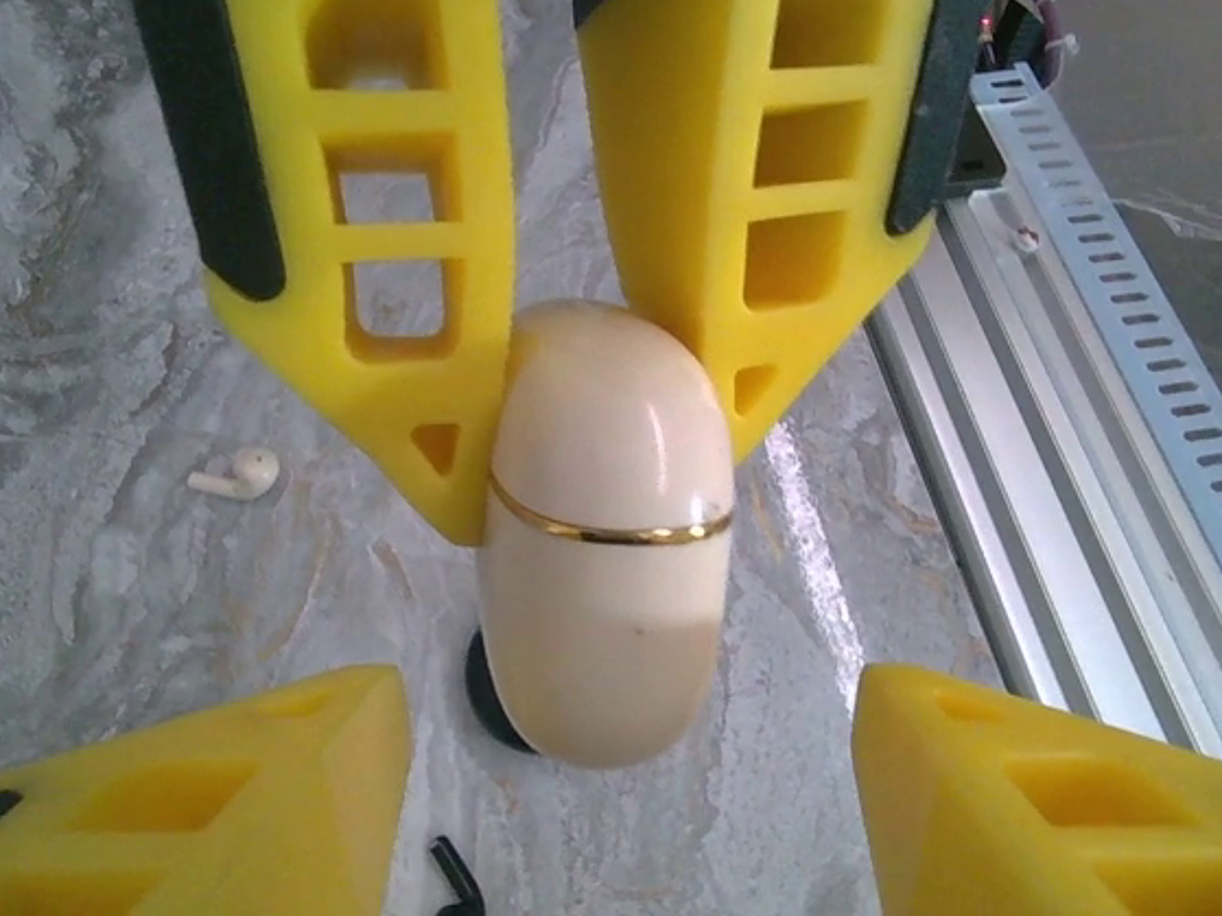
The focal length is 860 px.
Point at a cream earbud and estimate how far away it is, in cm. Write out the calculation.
Location: (254, 468)
Edges: (209, 493), (276, 460)
Size in pixels = √((276 - 209)² + (493 - 460)²) = 75 px
Real size ≈ 2.5 cm
Distance = focal length × real size / size in pixels = 860 × 2.5 / 75 = 28.7 cm
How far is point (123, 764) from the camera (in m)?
0.067
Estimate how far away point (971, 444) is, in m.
0.332
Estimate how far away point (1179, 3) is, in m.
0.466
